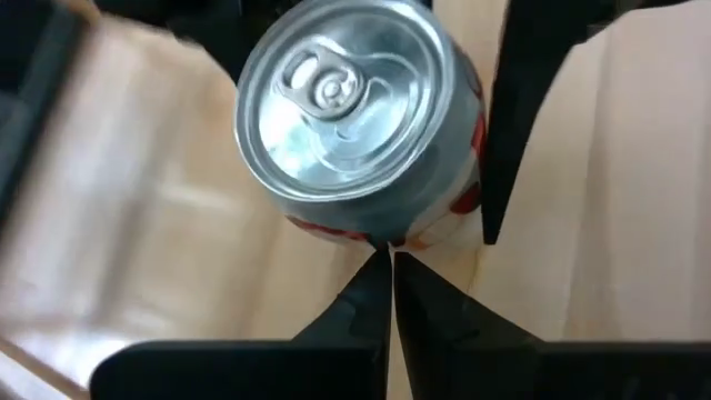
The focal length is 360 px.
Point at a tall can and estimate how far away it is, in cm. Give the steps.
Position in the image: (359, 117)
Edges: (236, 124), (484, 124)
Size in the image = 484 - 236 = 248 px
Physical size ≈ 7.1 cm
Depth = focal length · physical size / size in the image = 360 · 7.1 / 248 = 10.3 cm
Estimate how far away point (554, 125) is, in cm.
19.8
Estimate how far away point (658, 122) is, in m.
0.179
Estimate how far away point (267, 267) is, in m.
0.244
